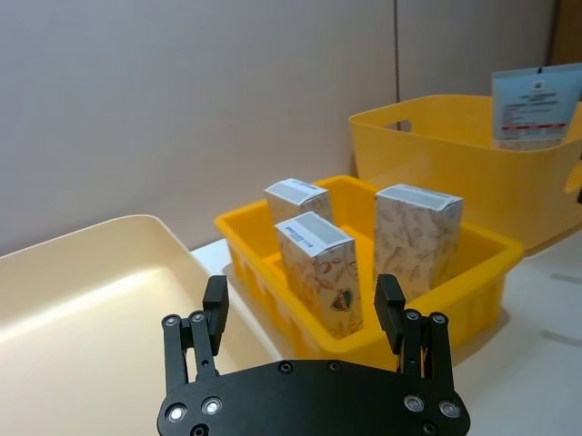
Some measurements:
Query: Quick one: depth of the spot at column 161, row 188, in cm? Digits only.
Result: 44.4
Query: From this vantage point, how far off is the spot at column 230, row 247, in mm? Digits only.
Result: 382
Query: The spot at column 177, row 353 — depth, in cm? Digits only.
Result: 14.7
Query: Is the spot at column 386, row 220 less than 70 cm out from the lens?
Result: yep
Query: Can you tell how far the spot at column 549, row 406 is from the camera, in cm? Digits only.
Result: 23.2
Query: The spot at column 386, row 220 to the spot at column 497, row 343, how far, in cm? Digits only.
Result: 13.0
